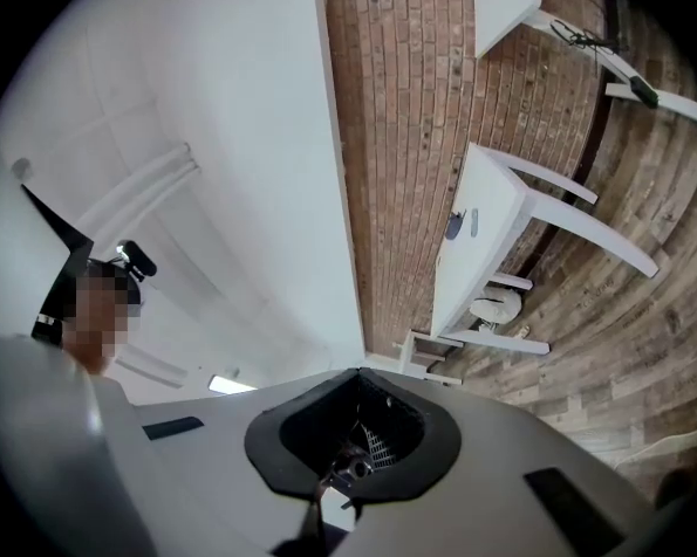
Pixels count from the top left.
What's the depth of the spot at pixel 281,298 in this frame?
257.8 cm
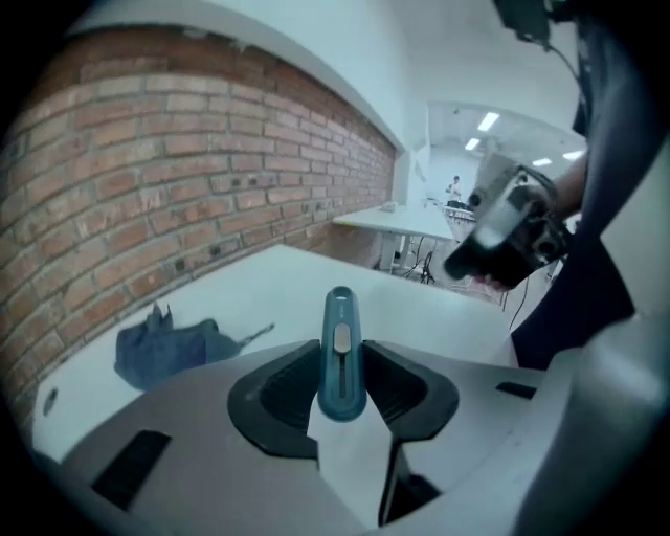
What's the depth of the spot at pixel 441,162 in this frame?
387.9 cm
